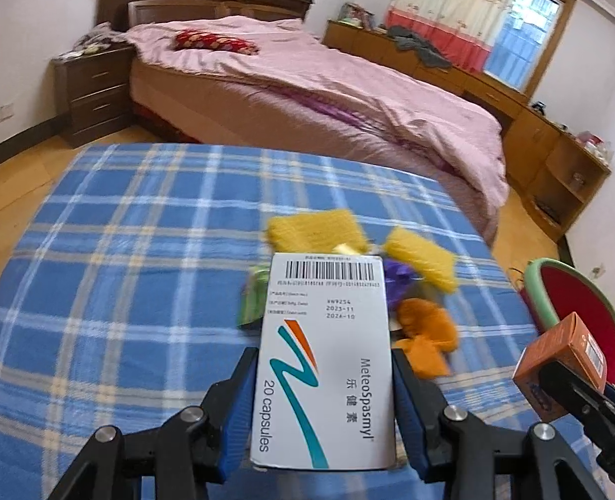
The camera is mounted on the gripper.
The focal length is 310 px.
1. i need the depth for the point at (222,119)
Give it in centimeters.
112.0cm.
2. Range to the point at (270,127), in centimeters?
101.8cm.
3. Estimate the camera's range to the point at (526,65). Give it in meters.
2.305m.
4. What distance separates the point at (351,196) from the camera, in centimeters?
37.1cm.
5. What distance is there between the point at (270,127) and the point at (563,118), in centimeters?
316.9cm.
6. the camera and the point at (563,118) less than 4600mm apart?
Yes.
